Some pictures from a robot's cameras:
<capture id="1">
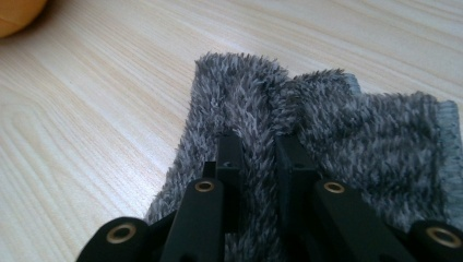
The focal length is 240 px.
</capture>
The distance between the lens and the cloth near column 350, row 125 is 9.1cm.
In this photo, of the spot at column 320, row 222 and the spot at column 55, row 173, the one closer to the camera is the spot at column 320, row 222.
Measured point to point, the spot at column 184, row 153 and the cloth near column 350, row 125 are 6.6cm apart.
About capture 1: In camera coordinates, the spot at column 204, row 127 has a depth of 9.5cm.
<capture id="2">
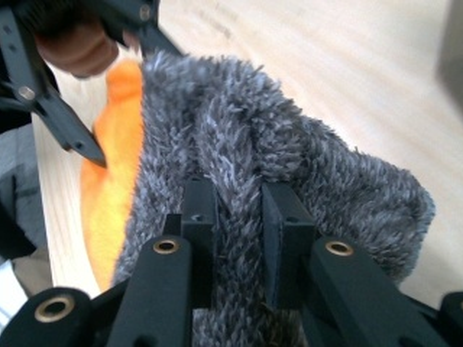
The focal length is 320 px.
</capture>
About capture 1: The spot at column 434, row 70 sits 11.9cm from the camera.
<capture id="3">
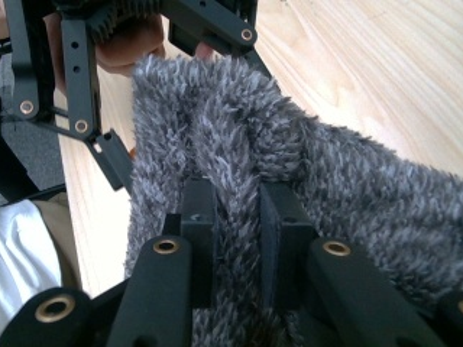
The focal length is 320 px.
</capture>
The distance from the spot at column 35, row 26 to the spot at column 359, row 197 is 14.0cm.
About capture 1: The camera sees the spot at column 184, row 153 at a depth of 9.6cm.
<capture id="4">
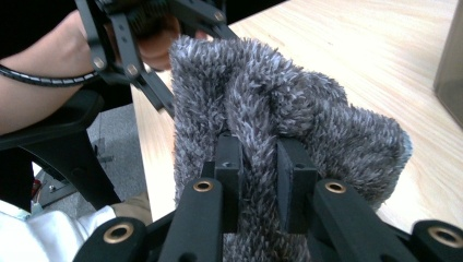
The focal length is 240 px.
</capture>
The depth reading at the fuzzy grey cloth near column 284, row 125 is 8.7cm.
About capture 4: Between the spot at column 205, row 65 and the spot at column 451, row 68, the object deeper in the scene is the spot at column 451, row 68.
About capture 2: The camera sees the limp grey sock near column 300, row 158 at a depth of 8.8cm.
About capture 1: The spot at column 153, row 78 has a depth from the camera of 14.7cm.
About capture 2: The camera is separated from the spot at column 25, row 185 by 134.9cm.
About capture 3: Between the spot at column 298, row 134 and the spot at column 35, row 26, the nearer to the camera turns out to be the spot at column 298, row 134.
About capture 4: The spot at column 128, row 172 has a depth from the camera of 126.3cm.
